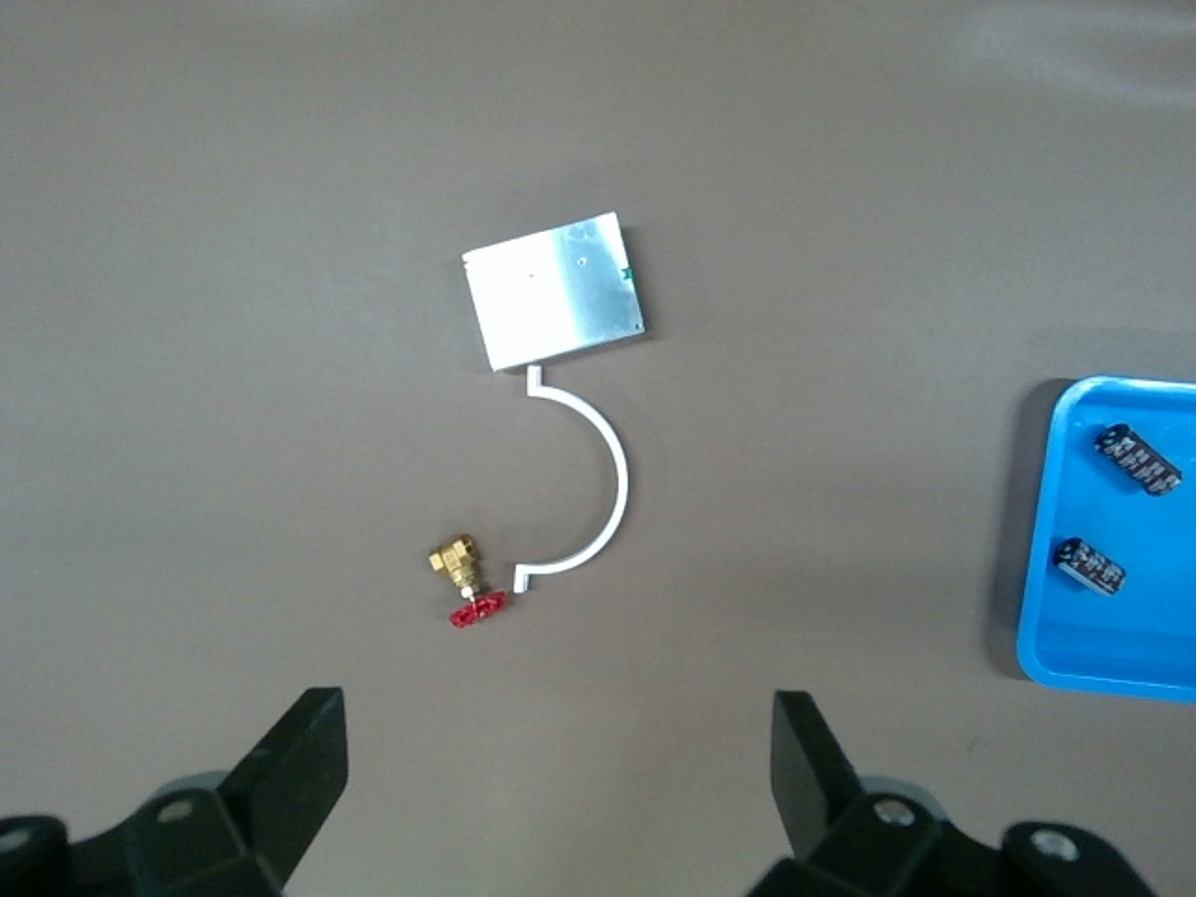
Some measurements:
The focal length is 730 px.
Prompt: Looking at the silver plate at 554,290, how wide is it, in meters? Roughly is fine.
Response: about 0.13 meters

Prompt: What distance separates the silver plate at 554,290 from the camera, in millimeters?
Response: about 591 millimeters

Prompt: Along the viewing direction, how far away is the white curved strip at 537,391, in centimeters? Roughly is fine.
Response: about 62 centimeters

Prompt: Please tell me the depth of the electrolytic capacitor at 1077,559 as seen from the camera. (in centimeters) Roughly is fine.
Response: about 60 centimeters

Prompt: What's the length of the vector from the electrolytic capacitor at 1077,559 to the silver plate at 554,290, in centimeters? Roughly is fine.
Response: about 49 centimeters

